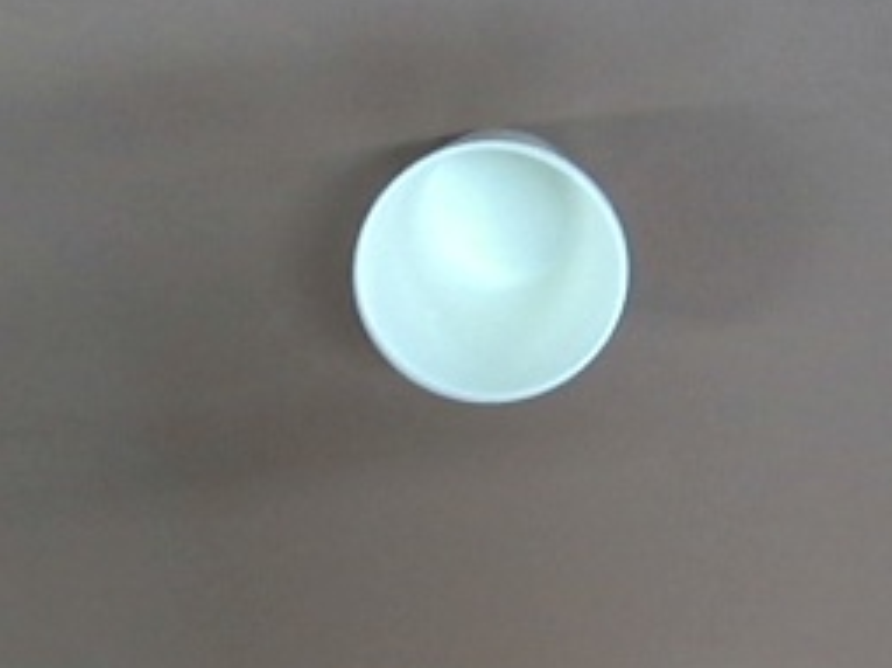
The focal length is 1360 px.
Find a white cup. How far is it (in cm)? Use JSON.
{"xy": [487, 260], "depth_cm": 45.0}
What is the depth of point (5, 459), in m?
0.49
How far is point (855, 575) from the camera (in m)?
0.50
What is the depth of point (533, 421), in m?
0.48
